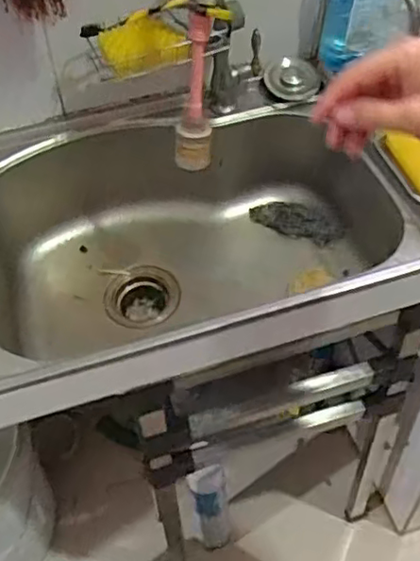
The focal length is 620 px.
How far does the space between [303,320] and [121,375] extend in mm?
203

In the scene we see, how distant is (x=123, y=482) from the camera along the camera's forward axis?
1350mm

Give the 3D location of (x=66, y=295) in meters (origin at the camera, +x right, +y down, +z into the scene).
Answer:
(-0.212, 0.019, 0.915)

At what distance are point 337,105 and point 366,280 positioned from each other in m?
0.291

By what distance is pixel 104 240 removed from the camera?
968 millimetres

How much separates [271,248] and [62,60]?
0.411 metres

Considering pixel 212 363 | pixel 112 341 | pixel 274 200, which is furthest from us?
pixel 274 200

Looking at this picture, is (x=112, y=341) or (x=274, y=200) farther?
(x=274, y=200)

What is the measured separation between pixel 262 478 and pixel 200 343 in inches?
29.56

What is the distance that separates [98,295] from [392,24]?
569 mm

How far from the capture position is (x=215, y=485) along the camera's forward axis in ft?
3.572

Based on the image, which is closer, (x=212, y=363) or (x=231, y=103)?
(x=212, y=363)

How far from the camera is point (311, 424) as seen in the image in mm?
932

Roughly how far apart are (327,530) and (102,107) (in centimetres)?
92.7

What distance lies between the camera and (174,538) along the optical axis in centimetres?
125.9

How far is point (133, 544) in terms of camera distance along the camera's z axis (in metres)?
1.297

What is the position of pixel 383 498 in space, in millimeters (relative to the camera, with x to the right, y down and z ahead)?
(339, 418, 1308)

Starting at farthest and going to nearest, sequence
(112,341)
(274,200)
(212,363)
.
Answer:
(274,200)
(112,341)
(212,363)

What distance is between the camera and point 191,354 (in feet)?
2.215

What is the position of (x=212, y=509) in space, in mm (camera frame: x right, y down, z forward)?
(2, 373, 1097)

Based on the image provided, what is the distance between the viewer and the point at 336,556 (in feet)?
4.187

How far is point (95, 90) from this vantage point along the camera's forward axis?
86.5cm
